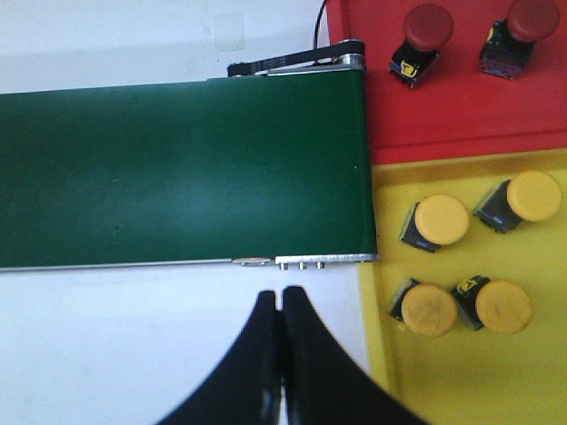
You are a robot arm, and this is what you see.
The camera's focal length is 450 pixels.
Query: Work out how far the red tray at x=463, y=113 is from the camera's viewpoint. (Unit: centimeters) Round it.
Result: 41
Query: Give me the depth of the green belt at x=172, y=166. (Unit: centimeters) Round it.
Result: 35
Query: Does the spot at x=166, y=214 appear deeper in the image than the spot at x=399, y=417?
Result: Yes.
